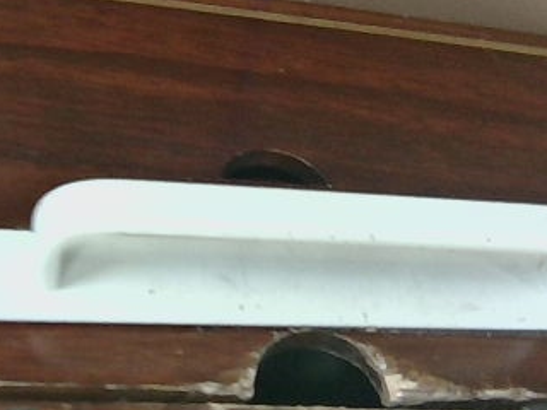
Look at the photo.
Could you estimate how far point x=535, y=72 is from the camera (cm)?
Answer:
36.2cm.
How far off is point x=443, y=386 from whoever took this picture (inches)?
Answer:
9.0in.
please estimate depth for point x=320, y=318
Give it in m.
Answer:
0.228m.
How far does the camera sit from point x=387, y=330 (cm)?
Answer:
23.8cm.
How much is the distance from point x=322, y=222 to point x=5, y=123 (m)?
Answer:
0.114m.
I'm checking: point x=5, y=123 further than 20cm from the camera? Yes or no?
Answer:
Yes.
